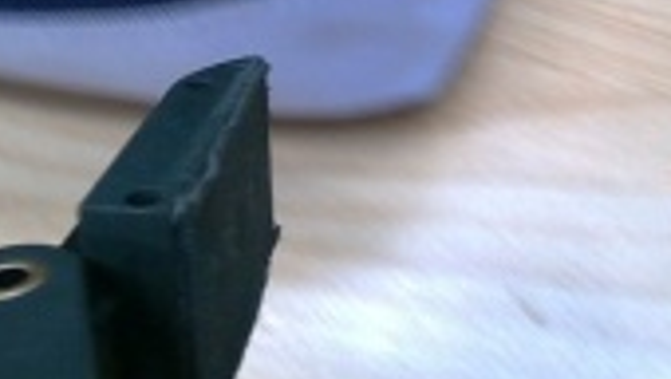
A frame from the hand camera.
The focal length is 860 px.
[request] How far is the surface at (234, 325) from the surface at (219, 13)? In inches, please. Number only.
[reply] 2.6
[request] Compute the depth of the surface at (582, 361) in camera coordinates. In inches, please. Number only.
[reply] 5.5
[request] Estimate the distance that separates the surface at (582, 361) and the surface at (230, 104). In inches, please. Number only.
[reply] 3.1
